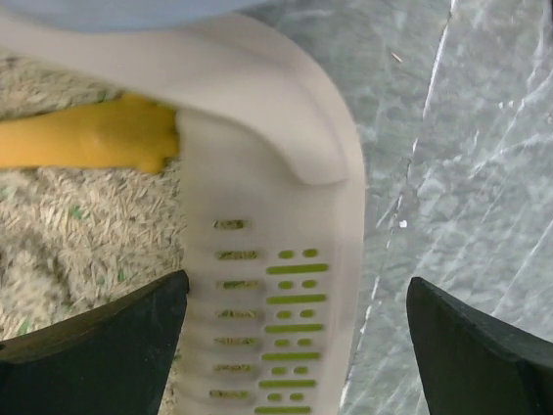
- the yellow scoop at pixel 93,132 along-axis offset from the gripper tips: 6.4 centimeters
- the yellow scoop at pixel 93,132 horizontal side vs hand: left
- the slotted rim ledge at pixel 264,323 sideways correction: 1.4 centimeters to the left
